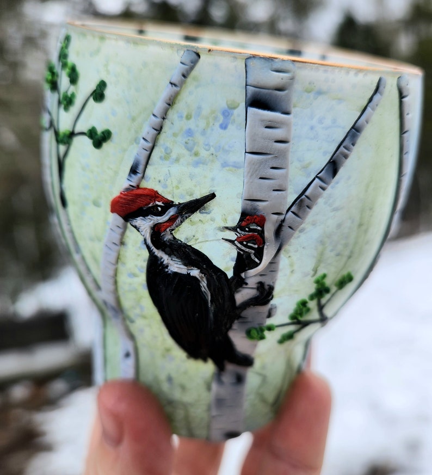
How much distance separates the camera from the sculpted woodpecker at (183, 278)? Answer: around 16.8 centimeters
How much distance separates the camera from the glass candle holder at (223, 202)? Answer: around 15.5 centimeters
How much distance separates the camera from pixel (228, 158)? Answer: around 15.2 centimeters
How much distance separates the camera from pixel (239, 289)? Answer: around 16.9 centimeters
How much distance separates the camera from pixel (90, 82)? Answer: around 15.9 centimeters
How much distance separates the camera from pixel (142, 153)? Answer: around 15.4 centimeters
